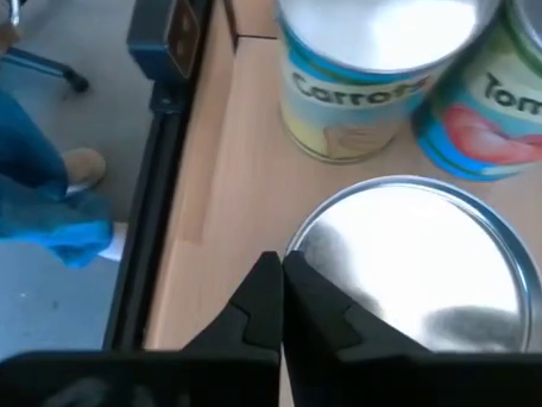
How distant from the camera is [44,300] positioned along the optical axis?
107.6 centimetres

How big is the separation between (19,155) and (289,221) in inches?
29.66

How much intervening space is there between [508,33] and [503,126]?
0.039 meters

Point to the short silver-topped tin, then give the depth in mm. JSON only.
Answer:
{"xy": [420, 267], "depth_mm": 119}

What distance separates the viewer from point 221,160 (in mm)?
214

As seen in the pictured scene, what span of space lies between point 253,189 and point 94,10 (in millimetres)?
1305

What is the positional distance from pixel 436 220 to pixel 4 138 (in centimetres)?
78.9

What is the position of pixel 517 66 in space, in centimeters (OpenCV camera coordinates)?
(7.6, -4.2, 12.2)

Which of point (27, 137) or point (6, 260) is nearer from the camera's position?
point (27, 137)

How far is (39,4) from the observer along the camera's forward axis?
47.89 inches

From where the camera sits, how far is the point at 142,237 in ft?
0.807

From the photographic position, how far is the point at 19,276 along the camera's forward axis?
3.585ft

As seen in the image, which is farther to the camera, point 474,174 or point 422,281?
point 474,174

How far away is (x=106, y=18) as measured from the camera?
120.1cm

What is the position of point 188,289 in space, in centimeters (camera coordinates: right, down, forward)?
(-4.4, 4.6, 20.4)

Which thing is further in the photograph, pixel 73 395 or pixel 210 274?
pixel 210 274

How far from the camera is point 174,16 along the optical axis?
0.727 ft

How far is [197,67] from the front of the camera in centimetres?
26.9
